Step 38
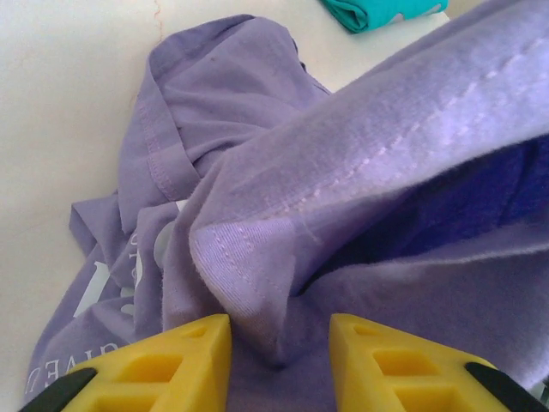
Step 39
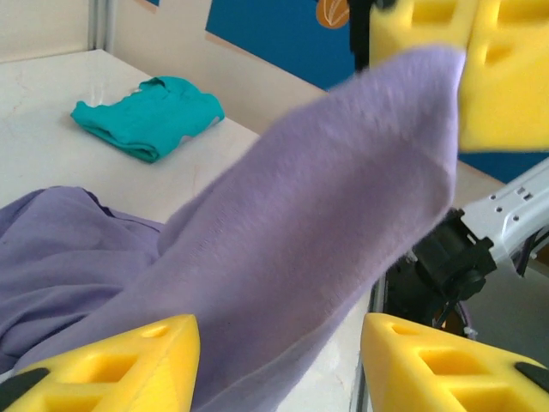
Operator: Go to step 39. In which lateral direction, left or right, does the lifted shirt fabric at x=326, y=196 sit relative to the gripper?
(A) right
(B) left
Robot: A
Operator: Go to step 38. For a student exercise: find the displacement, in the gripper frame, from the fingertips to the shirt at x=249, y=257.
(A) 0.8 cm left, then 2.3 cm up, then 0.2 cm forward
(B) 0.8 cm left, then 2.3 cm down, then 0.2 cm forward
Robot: A
